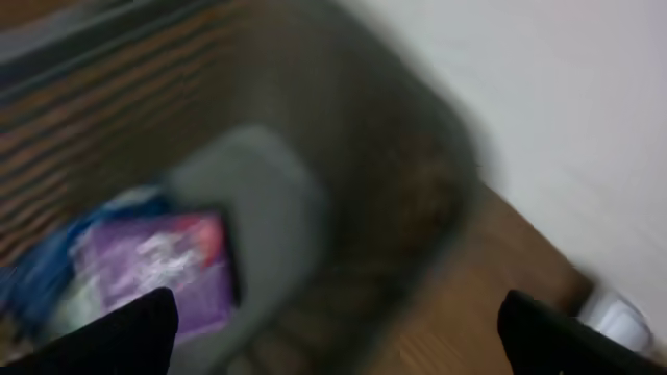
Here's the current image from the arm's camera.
**Question:** Which horizontal and vertical shift centers the end effector on the black basket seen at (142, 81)?
**Answer:** 156 millimetres to the left / 30 millimetres up

**Question:** What is the distance between the camera and the black basket?
**Answer:** roughly 271 millimetres

